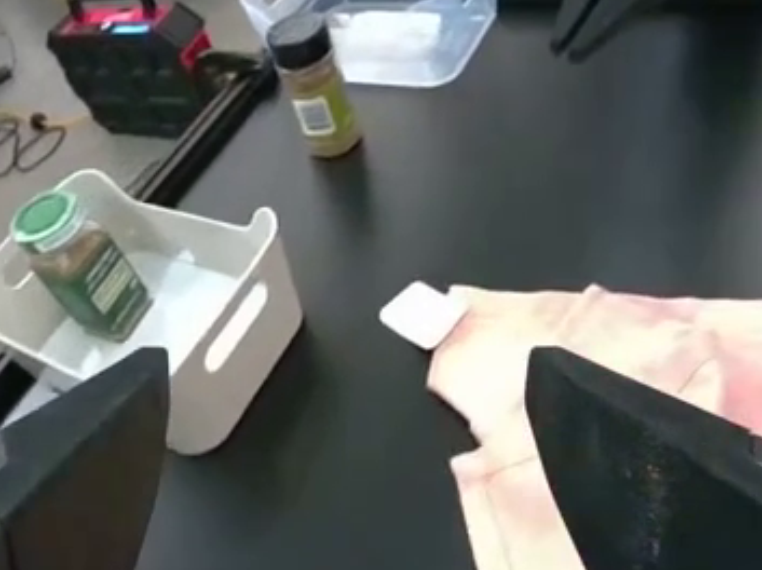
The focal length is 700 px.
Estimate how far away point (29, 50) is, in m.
3.108
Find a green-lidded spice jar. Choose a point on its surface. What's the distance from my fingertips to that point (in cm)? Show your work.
Where the fingertips would meet: pixel (351, 374), depth: about 11.0 cm
Green-lidded spice jar: pixel (80, 266), depth: about 43.7 cm
Ahead = object depth - fingertip depth = 43.7 - 11.0 = 32.7 cm
Right of the fingertips: about -13.9 cm
Down from the fingertips: about -1.0 cm
Straight-line distance = sqrt(ahead^2 + right^2 + down^2) = sqrt(32.7^2 + (-13.9)^2 + (-1.0)^2) = 35.5 cm
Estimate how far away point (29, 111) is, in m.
2.705
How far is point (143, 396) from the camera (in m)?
0.091
